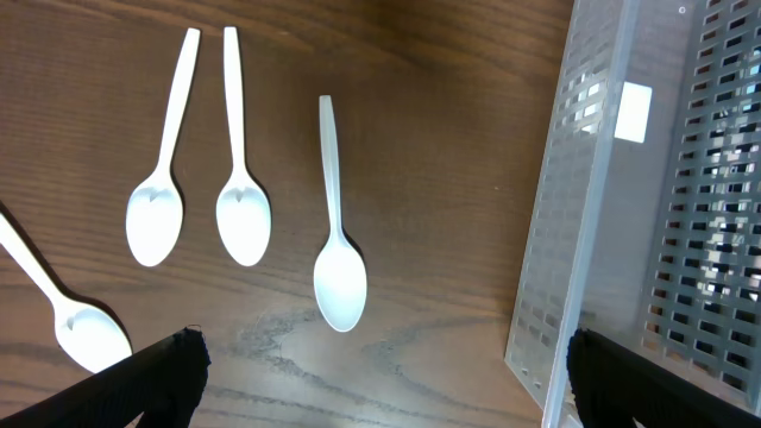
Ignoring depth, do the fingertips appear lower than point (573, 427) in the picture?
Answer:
no
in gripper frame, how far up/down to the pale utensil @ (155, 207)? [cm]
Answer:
4.1 centimetres down
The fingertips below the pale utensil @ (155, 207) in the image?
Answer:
yes
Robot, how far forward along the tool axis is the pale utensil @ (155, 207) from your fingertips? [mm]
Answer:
171 millimetres
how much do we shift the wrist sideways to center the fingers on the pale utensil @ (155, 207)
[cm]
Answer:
15.9 centimetres to the left
